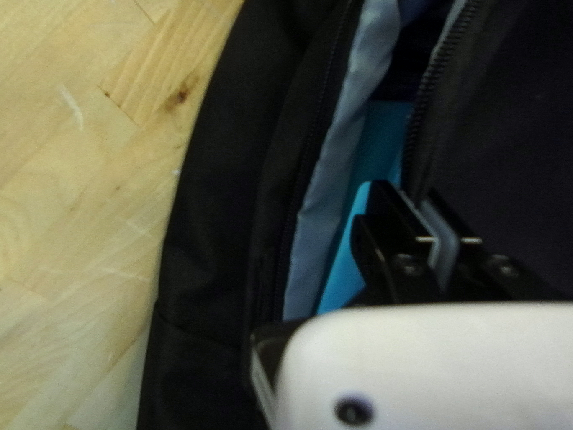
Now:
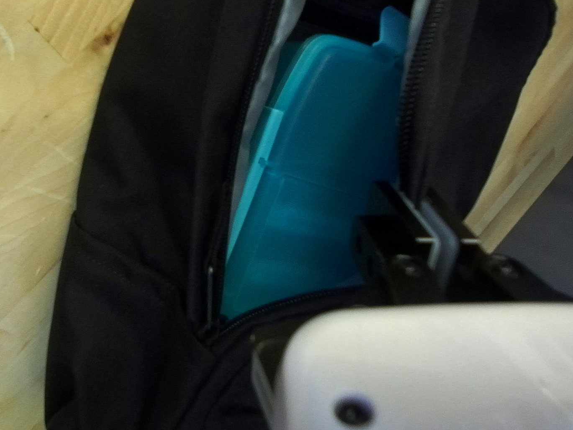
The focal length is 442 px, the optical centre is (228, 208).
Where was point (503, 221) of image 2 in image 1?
out of view
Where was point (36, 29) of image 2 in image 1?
[106, 94]
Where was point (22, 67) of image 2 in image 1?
[92, 137]
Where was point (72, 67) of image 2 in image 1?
[144, 131]
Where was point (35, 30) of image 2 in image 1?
[105, 95]
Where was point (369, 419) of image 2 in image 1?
on the gripper
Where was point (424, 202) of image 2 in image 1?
on the gripper
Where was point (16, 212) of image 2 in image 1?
[86, 296]
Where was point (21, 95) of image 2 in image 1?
[90, 168]
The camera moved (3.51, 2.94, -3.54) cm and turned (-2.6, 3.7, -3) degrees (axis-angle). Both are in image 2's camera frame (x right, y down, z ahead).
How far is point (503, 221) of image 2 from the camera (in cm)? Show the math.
Match in image 1: out of view, so can't triangulate
Estimated depth ≈ 65.1 cm
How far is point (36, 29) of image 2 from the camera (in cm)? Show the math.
Match in image 1: (106, 94)
Lens distortion: small
Without the rotation = (106, 94) rotated by (2.6, -3.7, 3) degrees = (80, 63)
Disparity in x = 80 - 36 = 44 px
Pixels from centre = 80 - 228 = -148 px
Depth = (focal length · move right - pixels from centre · move ahead) / disparity = (442 · 3.51 - (-148) · (-3.54)) / 44 = (1551.42 - 523.92) / 44 = 1027.5 / 44 = 23.4 cm
